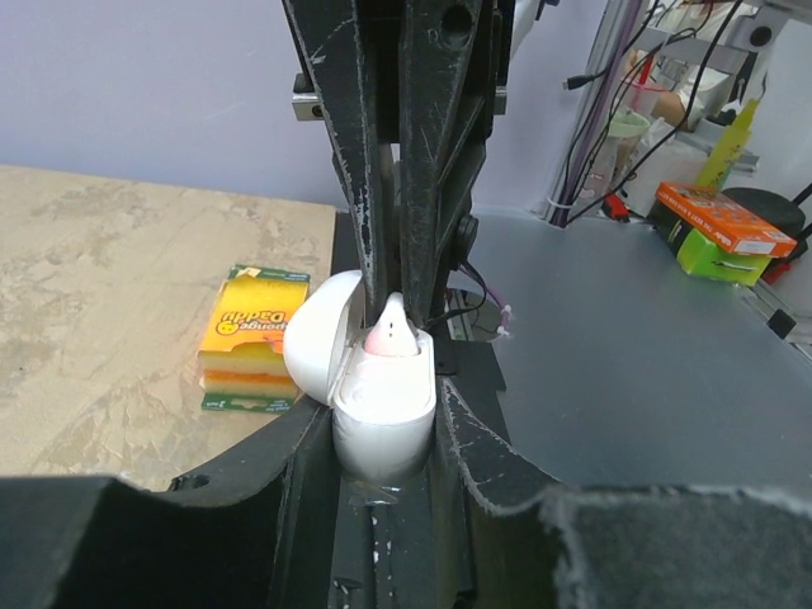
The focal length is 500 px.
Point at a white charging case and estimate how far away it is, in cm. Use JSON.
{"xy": [382, 399], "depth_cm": 11.1}
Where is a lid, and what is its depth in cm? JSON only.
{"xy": [325, 324], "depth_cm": 11.4}
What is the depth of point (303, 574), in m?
0.08
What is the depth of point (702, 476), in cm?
40.1
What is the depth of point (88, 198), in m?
0.59
